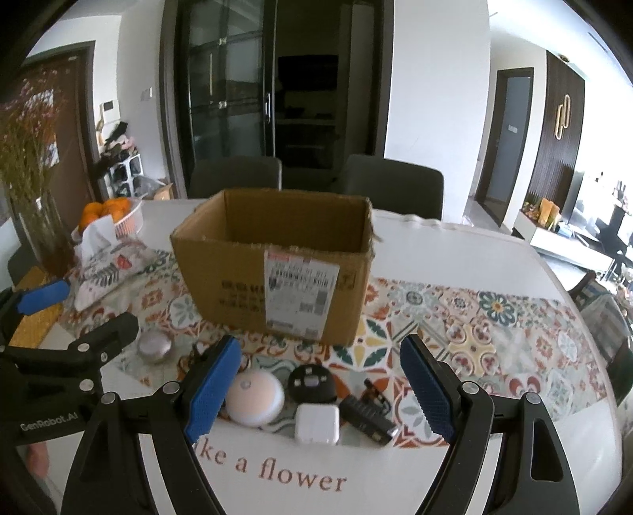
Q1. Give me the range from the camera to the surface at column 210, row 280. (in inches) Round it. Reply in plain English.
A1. The surface at column 210, row 280 lies at roughly 11in from the camera.

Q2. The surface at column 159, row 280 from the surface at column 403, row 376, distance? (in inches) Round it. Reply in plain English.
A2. The surface at column 403, row 376 lies at a distance from the surface at column 159, row 280 of about 18in.

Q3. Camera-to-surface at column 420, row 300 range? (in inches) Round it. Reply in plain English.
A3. Seen from the camera, the surface at column 420, row 300 lies at a depth of 16in.

